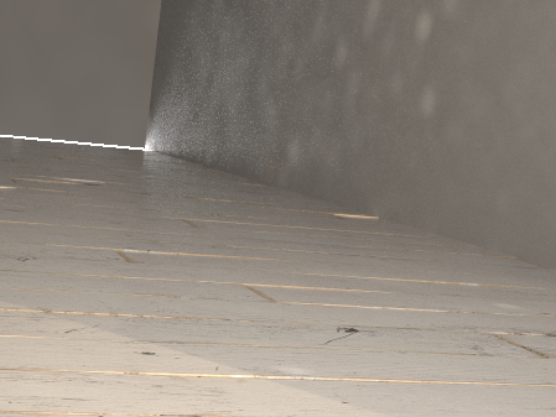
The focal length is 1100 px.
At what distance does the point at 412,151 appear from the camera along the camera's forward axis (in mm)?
3525

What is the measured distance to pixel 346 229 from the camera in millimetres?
3178

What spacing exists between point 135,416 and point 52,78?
531cm

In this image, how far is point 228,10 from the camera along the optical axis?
5.25 m

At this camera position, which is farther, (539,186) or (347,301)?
(539,186)

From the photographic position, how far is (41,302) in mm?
1619

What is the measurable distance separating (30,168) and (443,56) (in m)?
1.59

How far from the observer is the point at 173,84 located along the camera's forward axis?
236 inches

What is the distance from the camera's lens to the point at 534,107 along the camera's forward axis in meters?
2.94

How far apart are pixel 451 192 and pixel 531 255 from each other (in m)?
0.43

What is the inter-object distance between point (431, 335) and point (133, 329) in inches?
19.3

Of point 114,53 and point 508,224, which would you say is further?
point 114,53

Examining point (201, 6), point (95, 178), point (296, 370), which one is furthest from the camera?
point (201, 6)

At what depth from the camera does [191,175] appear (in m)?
4.67

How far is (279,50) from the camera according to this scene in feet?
15.1

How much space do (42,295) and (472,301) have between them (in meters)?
0.86

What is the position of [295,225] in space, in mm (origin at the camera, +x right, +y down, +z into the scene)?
(47, 46, 3110)

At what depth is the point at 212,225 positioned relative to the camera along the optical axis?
113 inches

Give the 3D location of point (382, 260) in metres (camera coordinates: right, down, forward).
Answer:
(0.24, 0.12, 2.58)

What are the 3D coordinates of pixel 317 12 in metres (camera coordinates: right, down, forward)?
(0.16, -0.77, 4.27)

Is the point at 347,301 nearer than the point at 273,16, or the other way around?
the point at 347,301

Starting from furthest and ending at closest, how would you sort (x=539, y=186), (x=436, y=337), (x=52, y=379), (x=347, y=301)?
(x=539, y=186) > (x=347, y=301) > (x=436, y=337) > (x=52, y=379)

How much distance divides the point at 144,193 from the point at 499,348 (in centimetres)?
201
